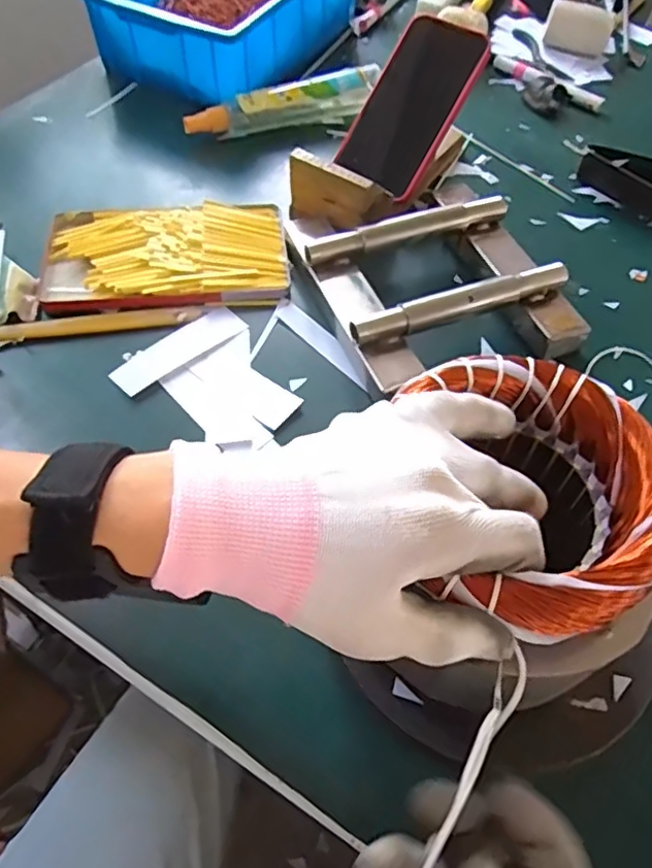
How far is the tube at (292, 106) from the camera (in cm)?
66.3
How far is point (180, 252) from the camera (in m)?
0.53
